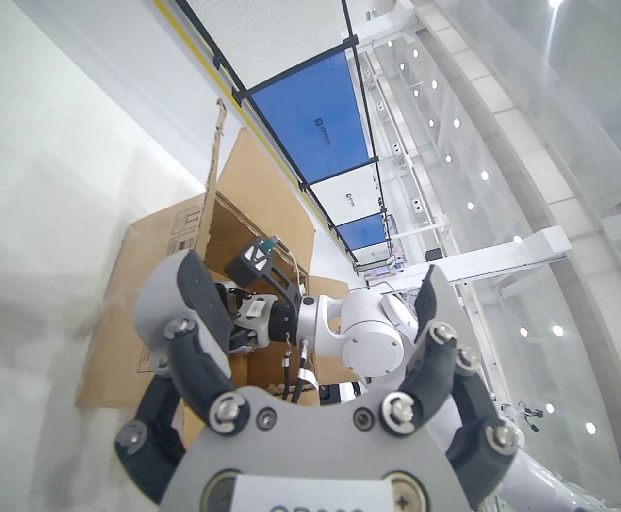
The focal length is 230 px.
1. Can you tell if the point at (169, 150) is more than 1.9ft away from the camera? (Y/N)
Y
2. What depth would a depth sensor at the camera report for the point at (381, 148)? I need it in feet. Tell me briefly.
The point at (381, 148) lies at roughly 21.3ft from the camera.
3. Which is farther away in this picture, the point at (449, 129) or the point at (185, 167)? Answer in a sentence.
Of the point at (449, 129) and the point at (185, 167), the more remote from the camera is the point at (449, 129).
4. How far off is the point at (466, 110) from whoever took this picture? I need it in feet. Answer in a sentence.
Seen from the camera, the point at (466, 110) lies at a depth of 17.4ft.
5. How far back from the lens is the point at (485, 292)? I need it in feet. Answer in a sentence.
Judging by eye, the point at (485, 292) is 19.8ft from the camera.
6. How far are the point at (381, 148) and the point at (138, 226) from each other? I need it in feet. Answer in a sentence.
Going straight from the point at (381, 148) to the point at (138, 226) covers 23.5ft.
